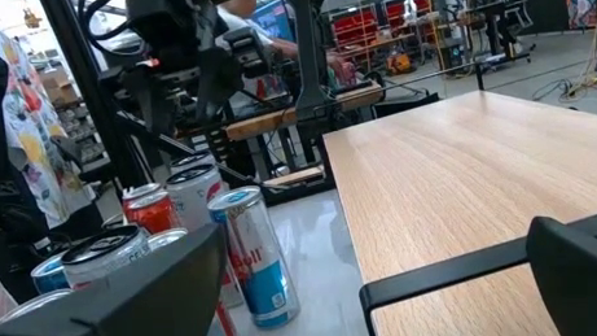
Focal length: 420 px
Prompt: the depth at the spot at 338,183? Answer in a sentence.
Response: The depth of the spot at 338,183 is 0.319 m.

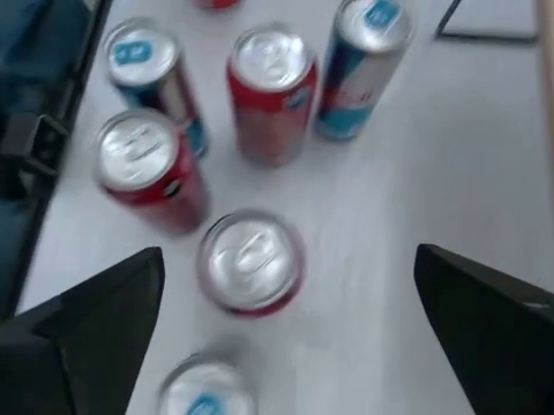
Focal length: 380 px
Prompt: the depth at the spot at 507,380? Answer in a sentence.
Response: The depth of the spot at 507,380 is 0.079 m.

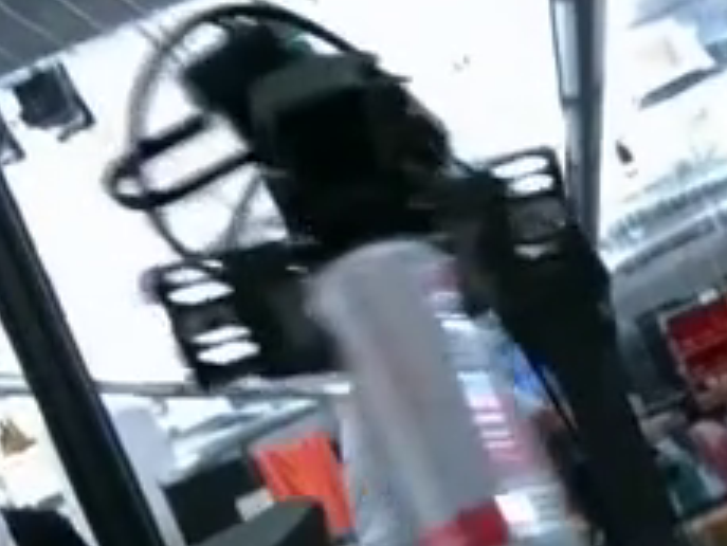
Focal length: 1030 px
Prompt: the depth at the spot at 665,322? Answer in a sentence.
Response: The depth of the spot at 665,322 is 4.836 m.

